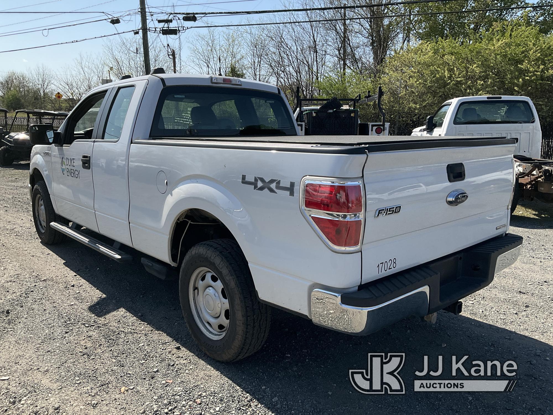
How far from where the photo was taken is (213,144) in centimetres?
298

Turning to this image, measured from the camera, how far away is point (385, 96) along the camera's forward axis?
20.7 metres

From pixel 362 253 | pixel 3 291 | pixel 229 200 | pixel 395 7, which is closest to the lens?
pixel 362 253

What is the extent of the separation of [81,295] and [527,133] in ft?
30.2

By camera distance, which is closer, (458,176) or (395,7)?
(458,176)

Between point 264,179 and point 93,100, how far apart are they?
319 centimetres

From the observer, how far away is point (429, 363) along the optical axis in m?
3.25

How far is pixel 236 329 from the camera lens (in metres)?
2.92

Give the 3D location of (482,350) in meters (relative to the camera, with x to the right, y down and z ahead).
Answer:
(1.55, 1.08, 3.41)

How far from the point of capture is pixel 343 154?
225cm

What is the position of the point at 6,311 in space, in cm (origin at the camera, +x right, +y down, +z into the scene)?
(-245, 94, 411)

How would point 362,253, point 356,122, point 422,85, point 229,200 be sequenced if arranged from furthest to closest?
point 422,85 → point 356,122 → point 229,200 → point 362,253

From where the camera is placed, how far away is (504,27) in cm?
2030

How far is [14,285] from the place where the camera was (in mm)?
4734

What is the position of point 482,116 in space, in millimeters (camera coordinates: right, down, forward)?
(4508, -1980, 9883)

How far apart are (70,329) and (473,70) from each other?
16.8m

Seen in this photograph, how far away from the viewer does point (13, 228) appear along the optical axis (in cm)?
724

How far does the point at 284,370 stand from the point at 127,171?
2079 millimetres

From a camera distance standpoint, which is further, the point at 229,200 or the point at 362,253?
the point at 229,200

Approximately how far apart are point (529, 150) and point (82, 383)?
977cm

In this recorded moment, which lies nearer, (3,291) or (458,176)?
(458,176)

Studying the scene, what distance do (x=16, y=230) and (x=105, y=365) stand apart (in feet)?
16.1

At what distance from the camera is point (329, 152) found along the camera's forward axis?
2.29 m
